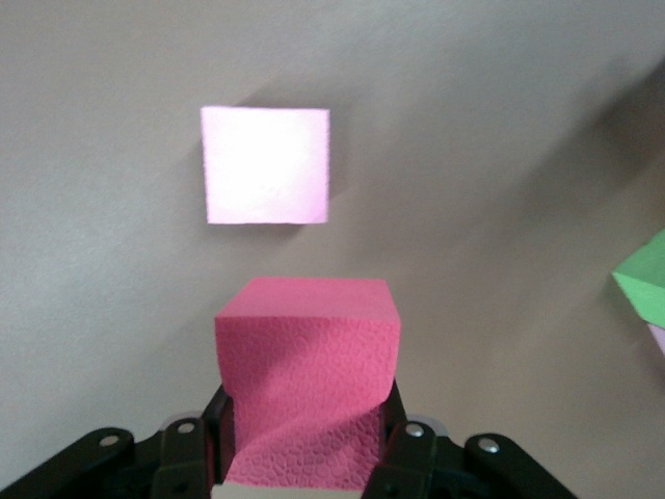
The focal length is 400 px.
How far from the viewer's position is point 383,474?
0.09 metres

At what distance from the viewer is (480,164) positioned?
0.942 ft

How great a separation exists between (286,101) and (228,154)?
0.07m

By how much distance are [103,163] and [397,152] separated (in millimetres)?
192

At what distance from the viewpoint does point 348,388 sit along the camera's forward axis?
0.13 metres

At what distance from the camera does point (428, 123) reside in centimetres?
27.5

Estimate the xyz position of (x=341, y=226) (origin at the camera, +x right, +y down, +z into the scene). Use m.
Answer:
(0.004, -0.020, 0.285)

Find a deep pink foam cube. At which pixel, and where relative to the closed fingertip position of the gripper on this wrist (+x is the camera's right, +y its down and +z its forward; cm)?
[307,375], offset (0.1, -2.4, -3.8)

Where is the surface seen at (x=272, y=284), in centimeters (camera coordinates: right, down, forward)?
(-2.6, 1.3, 16.6)

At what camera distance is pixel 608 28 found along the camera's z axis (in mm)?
275

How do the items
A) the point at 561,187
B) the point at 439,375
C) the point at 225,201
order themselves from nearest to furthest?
the point at 225,201 < the point at 561,187 < the point at 439,375

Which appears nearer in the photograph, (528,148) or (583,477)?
(528,148)

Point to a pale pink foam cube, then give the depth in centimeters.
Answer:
(267,165), 20.9 centimeters

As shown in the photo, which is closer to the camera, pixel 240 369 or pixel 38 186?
pixel 240 369

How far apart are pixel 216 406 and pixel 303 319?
4.1cm

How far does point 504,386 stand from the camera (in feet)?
1.12

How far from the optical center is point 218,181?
20.8cm

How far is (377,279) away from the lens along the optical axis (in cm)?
29.9

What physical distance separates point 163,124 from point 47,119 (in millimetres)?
68
